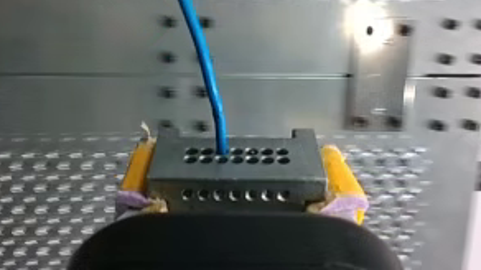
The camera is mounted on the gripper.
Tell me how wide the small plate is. 5.0 cm
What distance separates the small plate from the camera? 43.5 cm
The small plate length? 11.3 cm
